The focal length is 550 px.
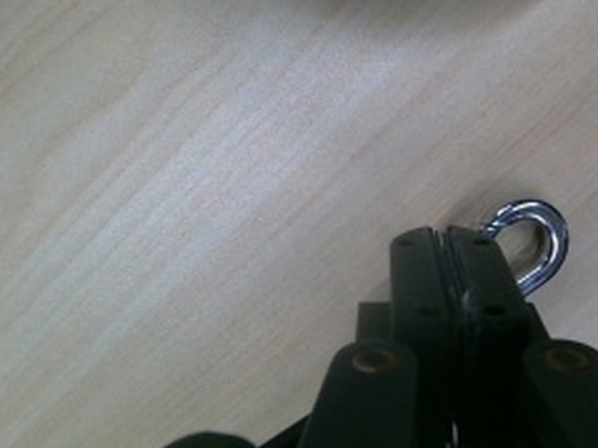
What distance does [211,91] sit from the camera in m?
0.14

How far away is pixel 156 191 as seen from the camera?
0.459 feet

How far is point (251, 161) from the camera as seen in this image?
136mm

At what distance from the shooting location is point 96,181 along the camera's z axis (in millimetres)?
142

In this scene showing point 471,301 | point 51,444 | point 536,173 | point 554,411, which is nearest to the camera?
point 554,411

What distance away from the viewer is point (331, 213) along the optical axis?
13.5 cm

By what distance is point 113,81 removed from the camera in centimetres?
13.8

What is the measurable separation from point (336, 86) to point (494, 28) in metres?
0.04

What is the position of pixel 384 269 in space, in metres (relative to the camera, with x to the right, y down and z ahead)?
(0.021, 0.011, 0.134)

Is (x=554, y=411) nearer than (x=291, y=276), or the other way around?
(x=554, y=411)

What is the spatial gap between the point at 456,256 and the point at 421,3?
6.6 centimetres

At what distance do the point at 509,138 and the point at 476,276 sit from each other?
55 millimetres

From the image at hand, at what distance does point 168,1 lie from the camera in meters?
0.13

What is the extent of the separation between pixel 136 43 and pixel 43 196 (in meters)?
0.04

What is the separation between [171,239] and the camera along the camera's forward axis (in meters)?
0.14

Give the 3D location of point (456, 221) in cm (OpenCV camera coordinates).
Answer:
(3.9, -0.1, 13.1)

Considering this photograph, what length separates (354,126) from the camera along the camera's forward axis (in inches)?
5.19

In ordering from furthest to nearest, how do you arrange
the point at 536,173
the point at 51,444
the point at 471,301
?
the point at 51,444
the point at 536,173
the point at 471,301

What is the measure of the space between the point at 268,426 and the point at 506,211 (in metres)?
0.08

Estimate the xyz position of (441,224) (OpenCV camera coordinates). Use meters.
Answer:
(0.035, 0.000, 0.131)

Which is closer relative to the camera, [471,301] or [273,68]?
[471,301]

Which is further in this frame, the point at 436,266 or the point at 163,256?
the point at 163,256
